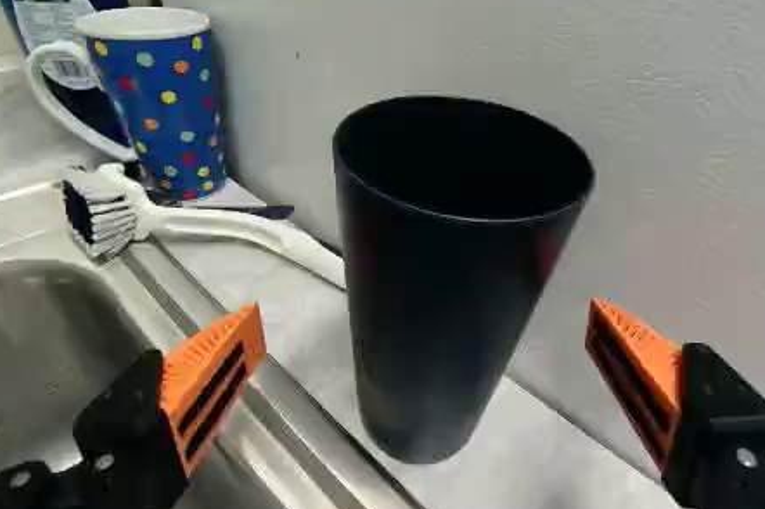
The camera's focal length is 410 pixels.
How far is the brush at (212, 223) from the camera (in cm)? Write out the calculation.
Actual size ≈ 17.1 cm
Endpoints: (65, 207), (307, 234)
Size in the image = √((307 - 65)² + (234 - 207)²) = 244 px
Depth = focal length · actual size / size in the image = 410 · 17.1 / 244 = 28.7 cm
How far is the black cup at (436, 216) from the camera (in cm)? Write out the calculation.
Actual size ≈ 13.8 cm
Endpoints: (357, 381), (491, 103)
Size in the image = √((491 - 357)² + (381 - 103)²) = 309 px
Depth = focal length · actual size / size in the image = 410 · 13.8 / 309 = 18.3 cm
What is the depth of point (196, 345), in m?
0.142
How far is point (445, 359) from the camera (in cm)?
15.0
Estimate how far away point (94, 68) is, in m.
0.296
